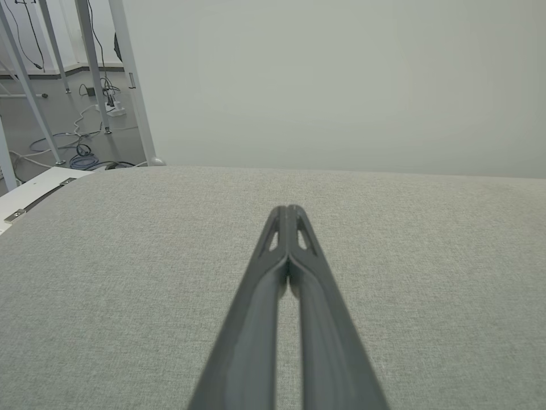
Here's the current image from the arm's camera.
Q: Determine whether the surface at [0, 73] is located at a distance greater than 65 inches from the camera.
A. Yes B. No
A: A
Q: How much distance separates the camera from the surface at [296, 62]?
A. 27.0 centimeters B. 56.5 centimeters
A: B
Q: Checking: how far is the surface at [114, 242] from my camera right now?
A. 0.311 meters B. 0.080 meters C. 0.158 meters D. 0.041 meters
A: A
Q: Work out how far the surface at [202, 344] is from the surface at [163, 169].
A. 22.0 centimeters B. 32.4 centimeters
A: B
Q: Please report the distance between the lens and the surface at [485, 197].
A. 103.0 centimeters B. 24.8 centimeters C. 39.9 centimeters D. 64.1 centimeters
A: C
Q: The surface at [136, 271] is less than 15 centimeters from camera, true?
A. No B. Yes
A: A
